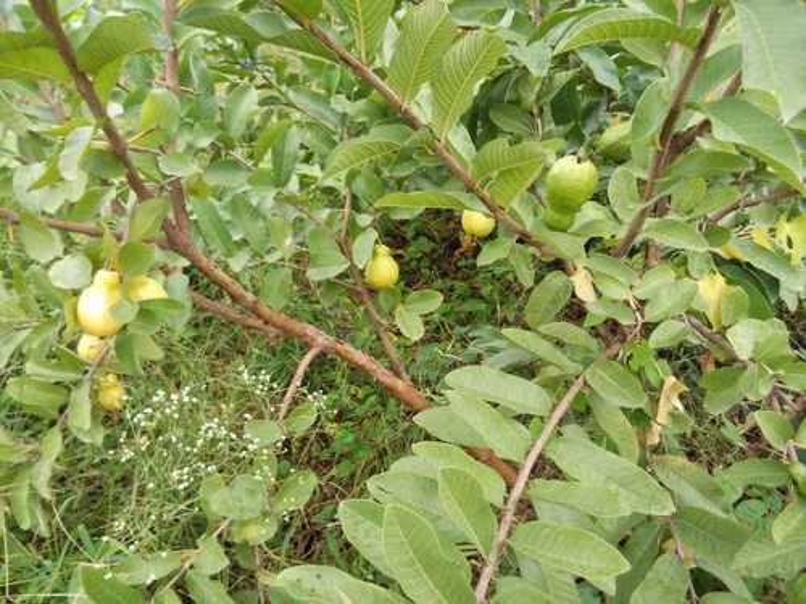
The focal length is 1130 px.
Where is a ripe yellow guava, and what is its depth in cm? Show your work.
Position in the image: (100, 305)
Opposite edges: (94, 334), (107, 271)
Size in the image = √((107 − 94)² + (334 − 271)²) = 64 px
Physical size ≈ 6.9 cm
Distance from the camera = focal length × physical size / size in the image = 1130 × 6.9 / 64 = 121.8 cm
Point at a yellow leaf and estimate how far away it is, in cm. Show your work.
Position in the image: (666, 408)
Opposite edges: (650, 445), (677, 379)
Size in the image = √((677 − 650)² + (445 − 379)²) = 71 px
Physical size ≈ 9.0 cm
Distance from the camera = focal length × physical size / size in the image = 1130 × 9.0 / 71 = 143.2 cm
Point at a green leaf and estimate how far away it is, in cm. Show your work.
Position in the image: (624, 29)
Opposite edges: (566, 33), (697, 29)
Size in the image = √((697 − 566)² + (33 − 29)²) = 131 px
Physical size ≈ 11.1 cm
Distance from the camera = focal length × physical size / size in the image = 1130 × 11.1 / 131 = 95.7 cm
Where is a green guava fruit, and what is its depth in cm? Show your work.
Position in the image: (569, 184)
Opposite edges: (555, 210), (584, 161)
Size in the image = √((584 − 555)² + (210 − 161)²) = 57 px
Physical size ≈ 6.2 cm
Distance from the camera = focal length × physical size / size in the image = 1130 × 6.2 / 57 = 122.9 cm
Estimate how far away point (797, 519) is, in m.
1.15
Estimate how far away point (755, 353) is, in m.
1.28
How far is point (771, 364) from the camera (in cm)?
129.0
